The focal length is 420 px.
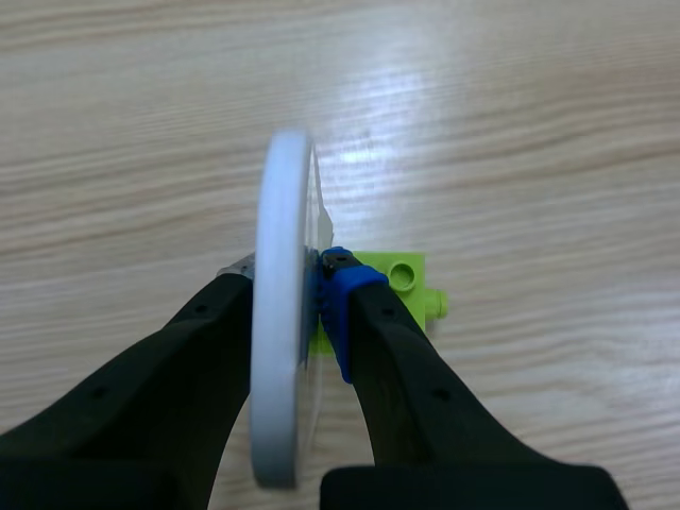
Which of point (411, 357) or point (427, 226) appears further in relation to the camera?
point (427, 226)

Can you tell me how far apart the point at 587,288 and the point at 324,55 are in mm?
152

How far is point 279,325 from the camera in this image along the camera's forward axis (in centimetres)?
7.1

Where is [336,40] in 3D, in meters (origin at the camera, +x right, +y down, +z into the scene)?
(-0.005, -0.098, 0.191)

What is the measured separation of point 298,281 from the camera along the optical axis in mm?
74

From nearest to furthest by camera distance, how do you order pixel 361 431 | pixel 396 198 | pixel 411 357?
pixel 411 357, pixel 361 431, pixel 396 198

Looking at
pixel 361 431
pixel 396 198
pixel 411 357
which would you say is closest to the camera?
pixel 411 357

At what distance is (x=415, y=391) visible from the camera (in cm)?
6.4

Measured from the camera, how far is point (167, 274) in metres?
0.166

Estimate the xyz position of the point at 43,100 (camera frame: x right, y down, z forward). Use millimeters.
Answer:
(-134, -67, 181)

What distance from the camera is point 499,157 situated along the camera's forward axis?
0.592ft

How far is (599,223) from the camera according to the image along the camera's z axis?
6.88 inches

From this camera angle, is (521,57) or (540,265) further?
(521,57)

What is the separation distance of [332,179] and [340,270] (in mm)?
79

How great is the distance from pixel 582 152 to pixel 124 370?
0.630 feet

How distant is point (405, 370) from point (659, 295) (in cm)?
15.5

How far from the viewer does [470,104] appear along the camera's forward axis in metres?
0.186

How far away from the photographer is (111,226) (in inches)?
6.67

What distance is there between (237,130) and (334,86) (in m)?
0.047

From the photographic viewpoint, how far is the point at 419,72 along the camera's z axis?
0.189m

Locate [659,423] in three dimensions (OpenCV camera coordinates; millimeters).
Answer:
(120, 66, 157)
